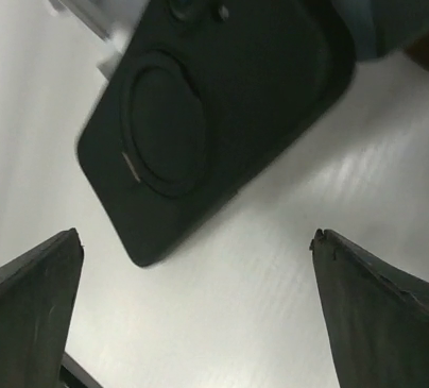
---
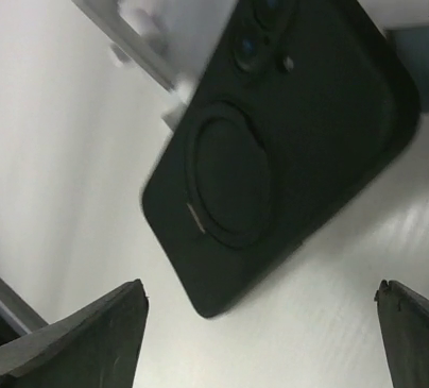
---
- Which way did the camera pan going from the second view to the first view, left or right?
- Right
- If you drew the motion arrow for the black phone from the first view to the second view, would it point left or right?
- Right
